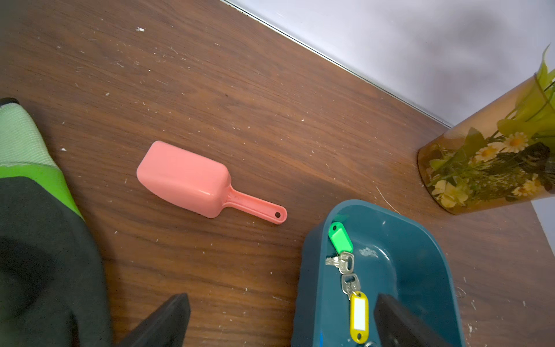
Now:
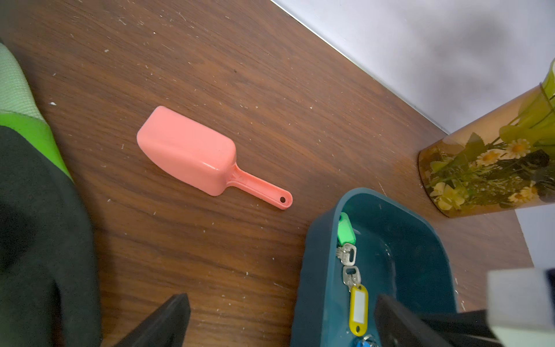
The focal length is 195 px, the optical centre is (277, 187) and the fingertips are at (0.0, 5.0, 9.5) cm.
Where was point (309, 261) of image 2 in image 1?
[305, 274]
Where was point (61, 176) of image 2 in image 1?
[72, 215]
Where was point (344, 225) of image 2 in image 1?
[340, 235]
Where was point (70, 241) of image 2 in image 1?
[83, 274]
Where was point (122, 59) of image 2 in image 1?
[121, 99]
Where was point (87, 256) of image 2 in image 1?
[99, 287]
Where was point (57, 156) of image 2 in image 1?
[68, 197]
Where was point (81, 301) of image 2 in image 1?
[95, 328]
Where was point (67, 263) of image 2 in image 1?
[82, 295]
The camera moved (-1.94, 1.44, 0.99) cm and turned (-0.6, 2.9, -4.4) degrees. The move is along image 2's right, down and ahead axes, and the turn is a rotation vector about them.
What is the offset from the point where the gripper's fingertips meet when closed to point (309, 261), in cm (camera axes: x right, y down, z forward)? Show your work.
Match in image 1: (305, 274)
Lens distortion: small
With the camera's turn undone = (305, 274) rotated by (0.6, -2.9, 4.4) degrees = (288, 273)
Disparity in x = 288 - 309 = -21 px
Pixels from centre = 288 - 277 = 11 px
Depth = (focal length * move right - pixels from centre * move ahead) / disparity = (195 * (-1.94) - 11 * 0.99) / (-21) = (-378.3 - 10.89) / (-21) = -389.19 / (-21) = 18.5 cm
Right of the camera: about 3.0 cm
Down from the camera: about 6.6 cm
From the fingertips = (right, down, depth) - fingertips = (3.0, 6.6, 18.5) - (0.0, 5.0, 9.5) = (3.0, 1.6, 9.0) cm
Would the fingertips close on that exact spot? no
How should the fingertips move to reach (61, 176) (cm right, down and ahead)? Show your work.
Match in image 1: (72, 215)
Lens distortion: small, but non-square pixels can throw off triangulation
Depth: about 13.7 cm
Right of the camera = (x - centre x) * depth / focal length = (61 - 277) * 13.7 / 195 = -15.2 cm
Down from the camera = (y - centre y) * depth / focal length = (176 - 187) * 13.7 / 195 = -0.8 cm
From the fingertips = (right, down, depth) - fingertips = (-15.2, -0.8, 13.7) - (0.0, 5.0, 9.5) = (-15.2, -5.8, 4.2) cm
Would the fingertips close on that exact spot? no
